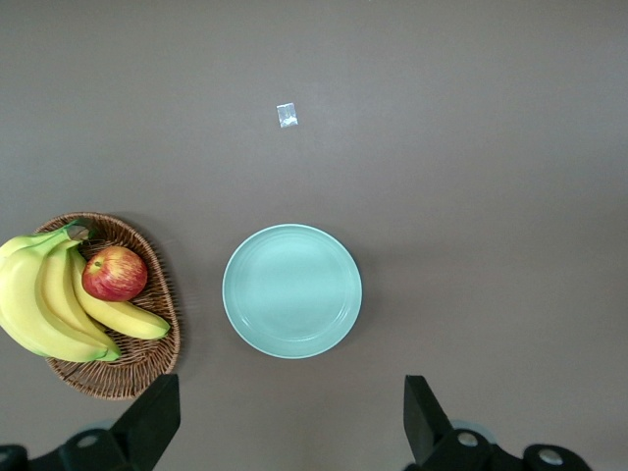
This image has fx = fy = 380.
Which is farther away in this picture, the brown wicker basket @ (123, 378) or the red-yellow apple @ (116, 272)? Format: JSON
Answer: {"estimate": "brown wicker basket"}
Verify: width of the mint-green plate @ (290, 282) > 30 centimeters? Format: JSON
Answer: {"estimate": false}
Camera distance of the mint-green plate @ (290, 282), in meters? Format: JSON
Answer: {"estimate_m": 0.557}
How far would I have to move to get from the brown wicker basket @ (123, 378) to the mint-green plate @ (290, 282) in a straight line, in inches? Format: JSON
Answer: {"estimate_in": 11.7}
